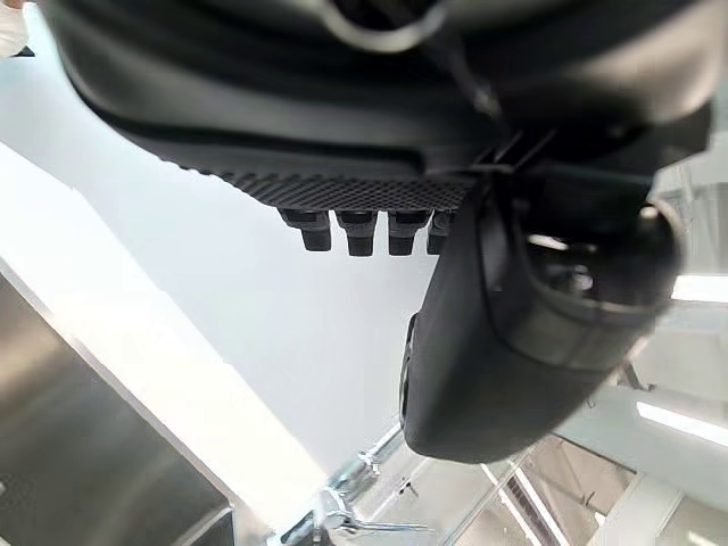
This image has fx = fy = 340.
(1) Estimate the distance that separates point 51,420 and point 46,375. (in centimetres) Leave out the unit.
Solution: 3.9
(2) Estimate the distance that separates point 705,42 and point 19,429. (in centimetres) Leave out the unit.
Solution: 44.9
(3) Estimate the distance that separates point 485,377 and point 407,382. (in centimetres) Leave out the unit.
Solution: 3.4
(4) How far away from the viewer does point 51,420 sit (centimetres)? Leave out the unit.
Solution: 29.8
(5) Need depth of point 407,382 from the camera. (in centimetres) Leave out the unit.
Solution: 9.2
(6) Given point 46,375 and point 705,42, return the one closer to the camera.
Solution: point 705,42
